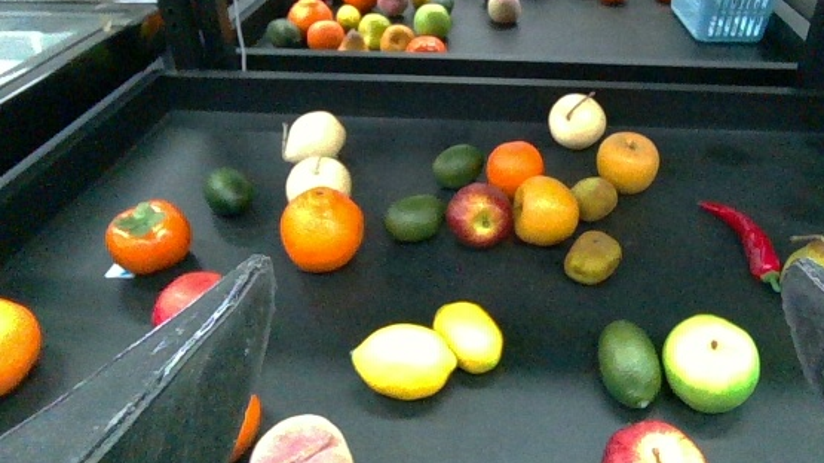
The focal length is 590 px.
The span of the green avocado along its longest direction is 83 millimeters.
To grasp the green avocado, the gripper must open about 55 millimeters.
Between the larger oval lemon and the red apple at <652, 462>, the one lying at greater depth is the larger oval lemon.
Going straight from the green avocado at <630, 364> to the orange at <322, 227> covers 358 millimeters.
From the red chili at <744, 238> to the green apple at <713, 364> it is 253 millimeters.
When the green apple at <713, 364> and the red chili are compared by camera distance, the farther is the red chili.
